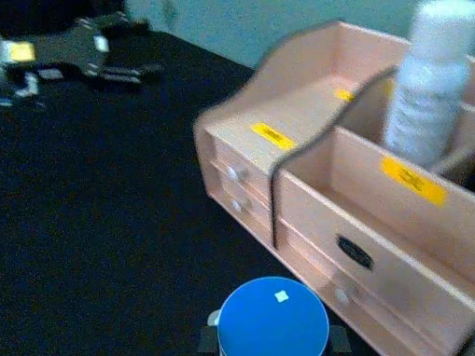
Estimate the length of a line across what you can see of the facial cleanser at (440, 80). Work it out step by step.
True size: about 4.2 cm
Edges: (398, 69), (465, 88)
Size in the image = sqrt((465 - 398)^2 + (88 - 69)^2) = 70 px
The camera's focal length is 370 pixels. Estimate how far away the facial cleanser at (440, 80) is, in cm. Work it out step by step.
Depth = focal length * true size / size in the image = 370 * 4.2 / 70 = 22.2 cm
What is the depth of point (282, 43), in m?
0.347
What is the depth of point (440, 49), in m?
0.212
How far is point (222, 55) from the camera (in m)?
0.707
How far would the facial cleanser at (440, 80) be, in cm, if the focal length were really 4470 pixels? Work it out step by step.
Depth = focal length * true size / size in the image = 4470 * 4.2 / 70 = 268.2 cm
